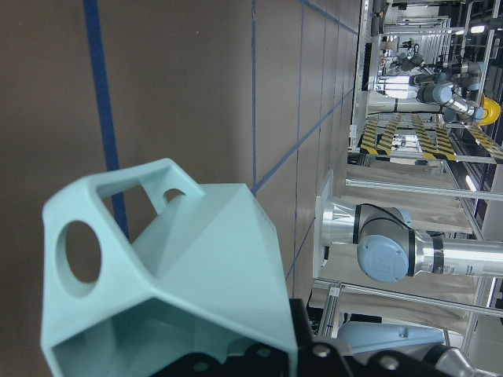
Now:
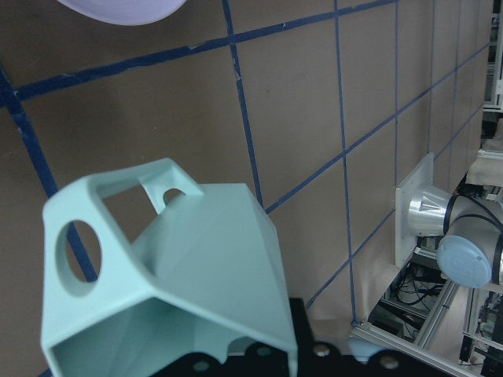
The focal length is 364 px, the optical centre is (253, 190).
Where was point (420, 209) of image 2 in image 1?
[332, 218]
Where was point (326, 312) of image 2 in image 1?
hidden
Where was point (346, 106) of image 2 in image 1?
[301, 97]
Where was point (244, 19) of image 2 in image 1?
out of view
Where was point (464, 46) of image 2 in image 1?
[345, 82]
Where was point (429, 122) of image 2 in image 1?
[331, 140]
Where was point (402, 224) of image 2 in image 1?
[319, 233]
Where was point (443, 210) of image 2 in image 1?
[352, 217]
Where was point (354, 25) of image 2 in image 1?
[309, 20]
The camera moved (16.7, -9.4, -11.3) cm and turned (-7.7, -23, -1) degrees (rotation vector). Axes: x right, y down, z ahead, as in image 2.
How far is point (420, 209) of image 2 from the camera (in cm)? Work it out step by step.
In image 1: (332, 218)
Lens distortion: small
Corrected for the turn = (332, 218) rotated by (7.7, 23, 1) degrees = (510, 172)
Disparity in x = 510 - 420 = 90 px
Pixels from centre = 510 - 253 = 257 px
Depth = (focal length * move right - pixels from centre * move ahead) / disparity = (364 * 16.7 - 257 * (-11.3)) / 90 = (6078.8 - (-2904.1)) / 90 = 8982.9 / 90 = 99.8 cm
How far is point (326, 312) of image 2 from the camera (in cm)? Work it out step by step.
In image 1: hidden, so can't triangulate
Depth ~ 75.7 cm
